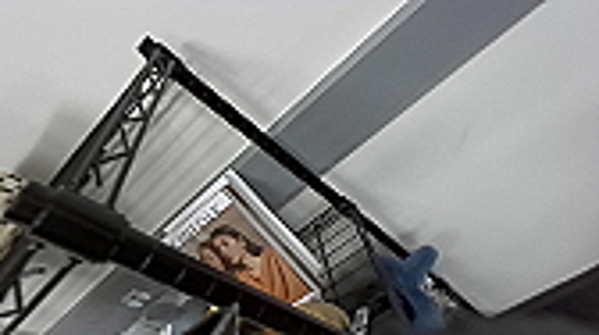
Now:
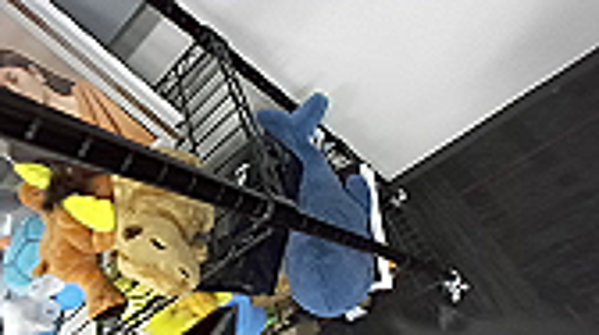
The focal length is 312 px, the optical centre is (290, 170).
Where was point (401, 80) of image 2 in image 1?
[500, 228]
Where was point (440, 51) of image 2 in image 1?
[538, 206]
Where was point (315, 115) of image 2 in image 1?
[425, 265]
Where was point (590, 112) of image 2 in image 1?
out of view
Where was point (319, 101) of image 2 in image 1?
[429, 253]
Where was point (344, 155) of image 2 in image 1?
[446, 294]
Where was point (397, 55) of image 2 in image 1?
[497, 209]
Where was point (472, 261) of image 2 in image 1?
out of view
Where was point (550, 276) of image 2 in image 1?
out of view
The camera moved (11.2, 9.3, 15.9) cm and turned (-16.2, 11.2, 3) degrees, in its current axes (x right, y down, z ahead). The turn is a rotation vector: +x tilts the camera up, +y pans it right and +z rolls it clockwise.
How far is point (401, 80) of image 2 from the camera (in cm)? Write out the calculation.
Same point in image 1: (500, 228)
Lens distortion: small
With the camera's turn undone = (500, 228) rotated by (16.2, -11.2, -3) degrees = (420, 129)
Parallax in y = 129 - 80 = 49 px
Pixels from centre = 129 - 170 = -41 px
Depth = (focal length × move down - pixels from centre × move ahead) / parallax = (312 × 9.3 - (-41) × 15.9) / 49 = (2901.6 - (-651.9)) / 49 = 3553.5 / 49 = 72.5 cm
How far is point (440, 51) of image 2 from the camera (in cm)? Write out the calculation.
Same point in image 1: (538, 206)
Lens distortion: small
With the camera's turn undone = (538, 206) rotated by (16.2, -11.2, -3) degrees = (452, 108)
Parallax in y = 108 - 51 = 57 px
Pixels from centre = 108 - 170 = -62 px
Depth = (focal length × move down - pixels from centre × move ahead) / parallax = (312 × 9.3 - (-62) × 15.9) / 57 = (2901.6 - (-985.8)) / 57 = 3887.4 / 57 = 68.2 cm
